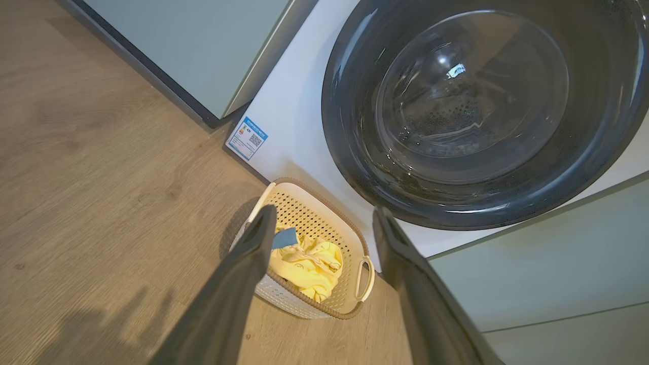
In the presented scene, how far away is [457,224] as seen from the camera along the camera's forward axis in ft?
1.69

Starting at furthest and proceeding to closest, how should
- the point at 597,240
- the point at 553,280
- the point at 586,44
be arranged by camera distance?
the point at 553,280
the point at 597,240
the point at 586,44

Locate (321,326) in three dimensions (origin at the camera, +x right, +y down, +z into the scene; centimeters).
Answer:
(-0.8, 35.1, 58.5)

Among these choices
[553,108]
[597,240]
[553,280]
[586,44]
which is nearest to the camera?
[586,44]

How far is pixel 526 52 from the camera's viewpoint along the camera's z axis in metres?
0.37

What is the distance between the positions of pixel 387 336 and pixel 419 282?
0.77 m

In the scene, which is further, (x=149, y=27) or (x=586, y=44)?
(x=149, y=27)

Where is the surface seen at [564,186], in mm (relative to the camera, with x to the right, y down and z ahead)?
(411, 15, 413)

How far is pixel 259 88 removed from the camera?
1.871ft

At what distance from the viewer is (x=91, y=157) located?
1.513 feet

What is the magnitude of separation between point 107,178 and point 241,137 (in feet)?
0.91

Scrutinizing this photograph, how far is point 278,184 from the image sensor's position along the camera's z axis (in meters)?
0.54

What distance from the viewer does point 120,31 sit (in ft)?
1.74

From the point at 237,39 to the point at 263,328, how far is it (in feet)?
1.88

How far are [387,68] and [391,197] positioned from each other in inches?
10.05

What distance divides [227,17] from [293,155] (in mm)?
302

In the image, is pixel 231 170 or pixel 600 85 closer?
pixel 600 85

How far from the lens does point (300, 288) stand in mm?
487

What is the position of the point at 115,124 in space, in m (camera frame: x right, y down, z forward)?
(-0.455, -0.115, 0.522)

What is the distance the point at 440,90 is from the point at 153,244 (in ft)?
1.94

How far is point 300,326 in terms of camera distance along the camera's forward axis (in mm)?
552

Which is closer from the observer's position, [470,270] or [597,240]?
[597,240]

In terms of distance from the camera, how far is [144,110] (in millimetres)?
583
